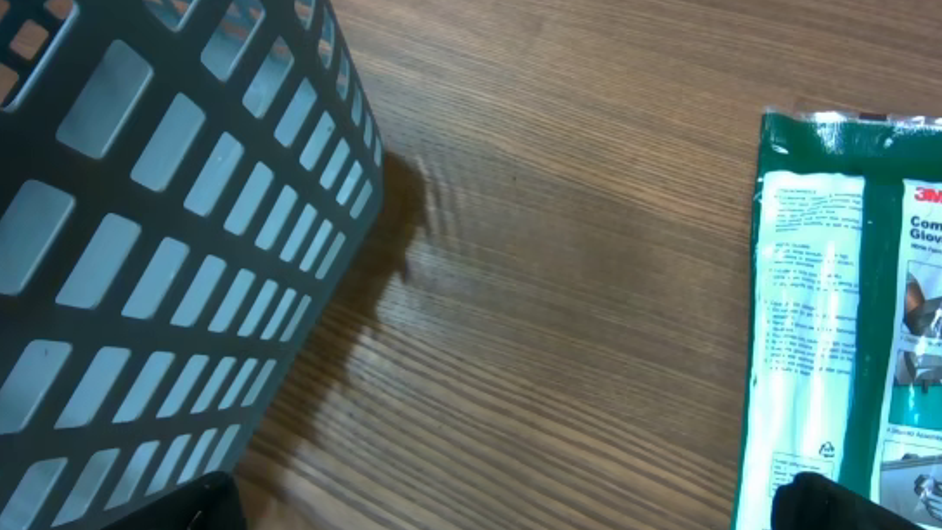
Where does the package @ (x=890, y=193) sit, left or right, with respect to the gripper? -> Right.
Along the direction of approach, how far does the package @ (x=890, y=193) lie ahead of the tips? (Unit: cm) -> 23.0 centimeters.
